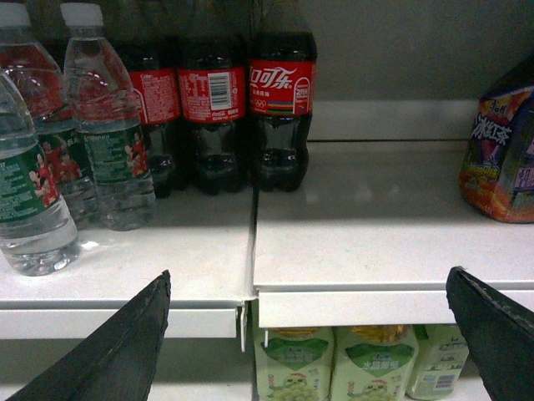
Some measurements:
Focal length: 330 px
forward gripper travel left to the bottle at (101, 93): 0.24 metres
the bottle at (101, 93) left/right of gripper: Left
